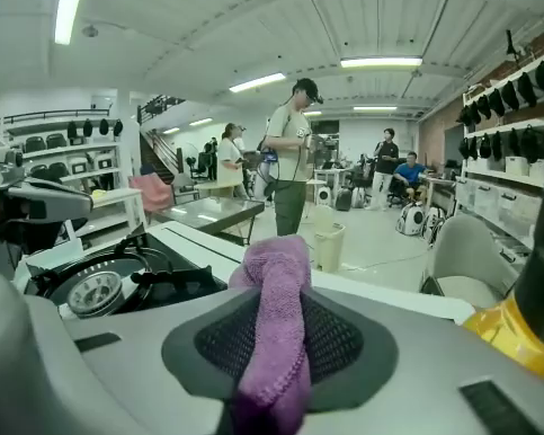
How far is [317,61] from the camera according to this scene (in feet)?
7.943

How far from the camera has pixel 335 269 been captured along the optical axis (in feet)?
5.100

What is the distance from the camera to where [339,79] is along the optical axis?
3.002 metres

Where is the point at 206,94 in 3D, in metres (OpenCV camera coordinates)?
(-1.886, -3.400, 3.910)

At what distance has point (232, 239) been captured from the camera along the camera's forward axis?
1.454 m

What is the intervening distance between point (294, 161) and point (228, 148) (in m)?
1.318

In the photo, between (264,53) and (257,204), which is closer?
(257,204)

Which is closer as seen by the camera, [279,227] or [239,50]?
[279,227]

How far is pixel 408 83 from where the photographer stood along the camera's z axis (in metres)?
2.511

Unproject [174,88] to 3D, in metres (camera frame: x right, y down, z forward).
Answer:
(-2.456, -3.074, 3.178)

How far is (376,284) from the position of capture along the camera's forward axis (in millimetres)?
1330

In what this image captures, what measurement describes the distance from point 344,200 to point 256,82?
2894 mm

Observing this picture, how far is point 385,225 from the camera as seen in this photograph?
8.066 ft

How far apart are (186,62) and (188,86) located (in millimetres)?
1140

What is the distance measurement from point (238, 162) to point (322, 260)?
1.730 meters

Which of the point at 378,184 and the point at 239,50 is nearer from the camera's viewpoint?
the point at 239,50

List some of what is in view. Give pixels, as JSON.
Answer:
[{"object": "cloth", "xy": [275, 317]}]

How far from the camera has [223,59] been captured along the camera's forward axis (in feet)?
7.687
